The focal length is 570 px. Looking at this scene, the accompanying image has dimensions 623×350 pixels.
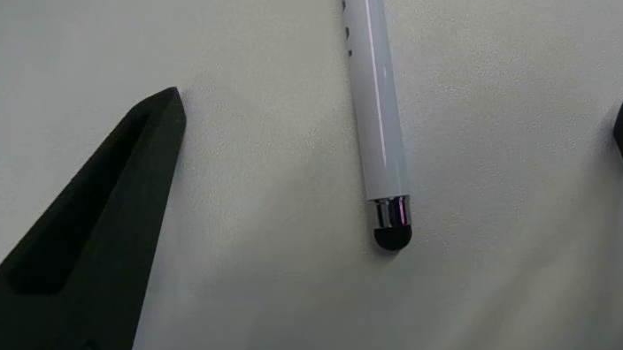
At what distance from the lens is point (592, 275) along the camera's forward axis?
0.363ft

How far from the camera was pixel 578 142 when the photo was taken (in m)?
0.11

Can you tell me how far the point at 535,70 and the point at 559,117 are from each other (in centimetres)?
1.1

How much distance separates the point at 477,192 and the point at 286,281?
0.04 m

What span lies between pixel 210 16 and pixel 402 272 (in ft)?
0.21

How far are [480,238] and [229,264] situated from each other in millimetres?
49

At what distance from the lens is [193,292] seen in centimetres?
11.3

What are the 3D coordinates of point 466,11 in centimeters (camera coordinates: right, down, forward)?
(3.2, -3.4, 11.3)

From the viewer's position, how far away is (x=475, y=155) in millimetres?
112

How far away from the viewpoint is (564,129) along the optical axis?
0.11 m

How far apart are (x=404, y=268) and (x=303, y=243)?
0.02 m

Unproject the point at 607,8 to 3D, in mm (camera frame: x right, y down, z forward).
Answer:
(62, -35, 112)

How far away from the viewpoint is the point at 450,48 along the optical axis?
11.2cm

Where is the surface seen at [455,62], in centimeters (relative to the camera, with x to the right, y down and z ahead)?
(2.9, -2.3, 11.2)

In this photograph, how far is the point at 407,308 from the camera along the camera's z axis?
0.11 meters

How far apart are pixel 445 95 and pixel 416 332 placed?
47mm

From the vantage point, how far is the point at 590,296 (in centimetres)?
11.1

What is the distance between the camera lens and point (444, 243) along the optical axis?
112 mm
